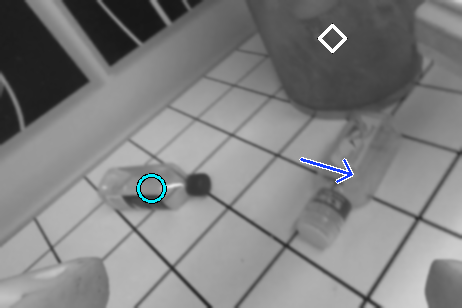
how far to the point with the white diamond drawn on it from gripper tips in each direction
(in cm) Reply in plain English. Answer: That's 8.0 cm to the right, 1.5 cm up and 34.7 cm forward.
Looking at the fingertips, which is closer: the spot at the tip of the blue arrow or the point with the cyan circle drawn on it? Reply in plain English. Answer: The spot at the tip of the blue arrow, it's closer.
